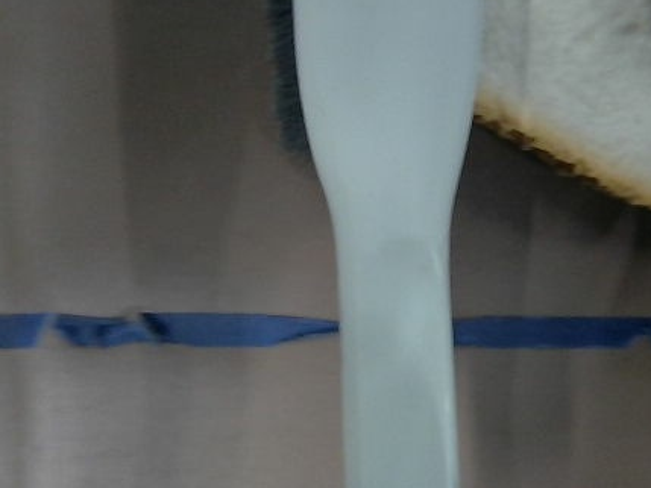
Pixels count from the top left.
Pixel x=158, y=46 — depth, in millimeters? No need to be exact. Format: JSON
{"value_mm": 190}

I need to know: is pixel x=498, y=43 nearer the camera than pixel x=518, y=270 is? Format: JSON
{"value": true}

Is pixel x=465, y=175 farther from the camera than pixel x=352, y=144, or is it the other way around? Format: JSON
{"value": "pixel x=465, y=175"}

Between pixel x=56, y=466 and pixel x=498, y=43, how far is it, in millimeters? No need to be exact. Format: JSON
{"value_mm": 168}

Where along the depth axis is pixel x=56, y=466, counting from the camera, in millimeters? No need to be exact. Format: JSON
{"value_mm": 206}

How far away does pixel x=185, y=75 sit from the point where this was shot, in millimeters? No need to be exact. Format: JSON
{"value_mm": 192}

